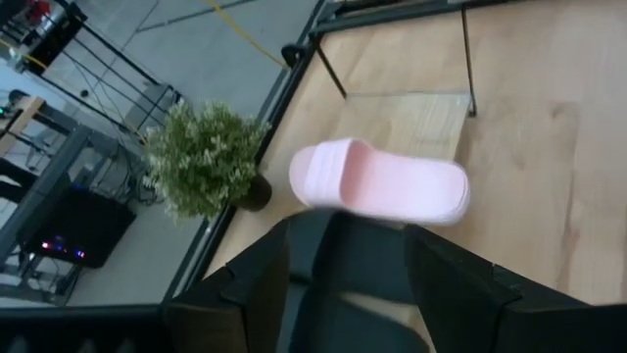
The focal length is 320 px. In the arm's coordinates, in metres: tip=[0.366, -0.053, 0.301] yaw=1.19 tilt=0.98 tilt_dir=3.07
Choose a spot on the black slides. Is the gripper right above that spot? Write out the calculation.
Black slides: at (342, 260)
Spot straight below the gripper: (443, 334)
Gap right in the picture ≈ -0.090 m
Gap up in the picture ≈ 0.077 m
Picture right, in the arm's axes = (cos(yaw), sin(yaw)) = (cos(1.19), sin(1.19)) = (0.372, 0.928)
Picture up, in the arm's axes = (-sin(yaw), cos(yaw)) = (-0.928, 0.372)
Move = gap right × picture right + gap up × picture up = -0.090 × (0.372, 0.928) + 0.077 × (-0.928, 0.372) = (-0.105, -0.055) m
Goal = tip + move = (0.366, -0.053) + (-0.105, -0.055) = (0.261, -0.108) m
Length of the move = √((-0.105)² + (-0.055)²) = 0.119 m
Lined up (within 0.02 m)? 0.119 ≥ 0.02, so no
